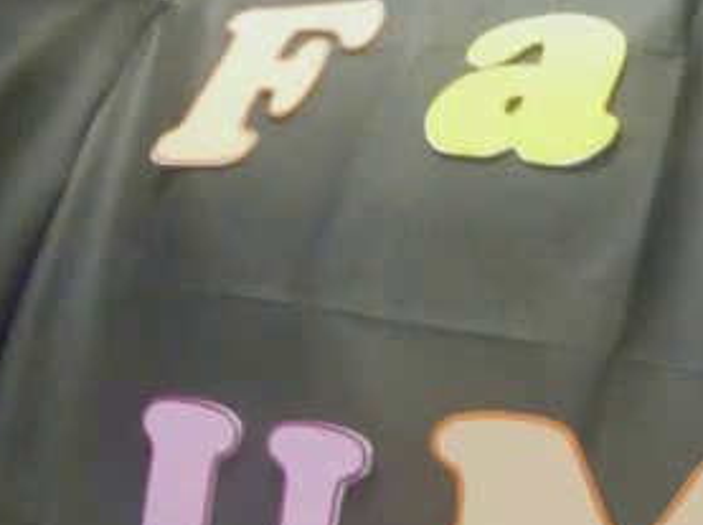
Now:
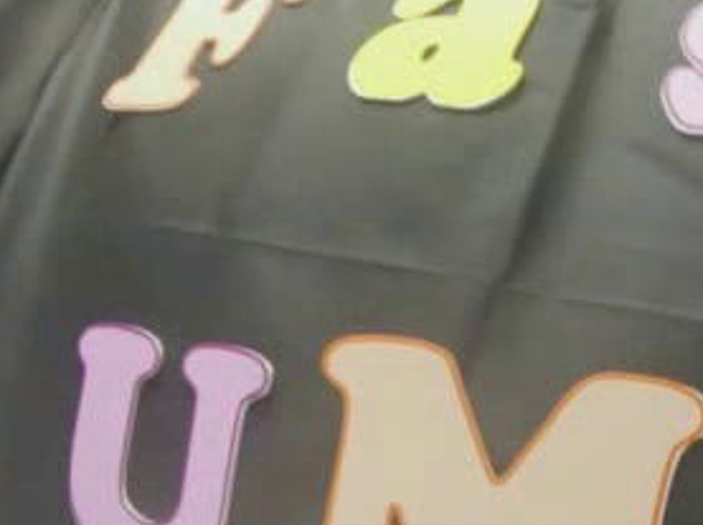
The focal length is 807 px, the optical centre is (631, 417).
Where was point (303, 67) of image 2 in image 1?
[372, 119]
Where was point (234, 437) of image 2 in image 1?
[332, 519]
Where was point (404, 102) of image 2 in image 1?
[491, 158]
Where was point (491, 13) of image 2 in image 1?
[575, 62]
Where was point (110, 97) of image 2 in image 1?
[159, 151]
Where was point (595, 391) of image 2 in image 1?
out of view
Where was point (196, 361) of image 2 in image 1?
[282, 438]
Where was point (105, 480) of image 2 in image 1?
out of view
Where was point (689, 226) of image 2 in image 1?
out of view
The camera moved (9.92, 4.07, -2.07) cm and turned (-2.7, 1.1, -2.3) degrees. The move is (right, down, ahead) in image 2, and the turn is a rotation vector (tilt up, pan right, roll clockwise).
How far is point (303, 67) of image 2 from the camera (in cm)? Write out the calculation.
In image 1: (372, 119)
Lens distortion: too large to triangulate
Estimated depth ~ 81.9 cm
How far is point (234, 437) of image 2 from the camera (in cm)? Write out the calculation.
In image 1: (332, 519)
Lens distortion: too large to triangulate
Estimated depth ~ 75.3 cm
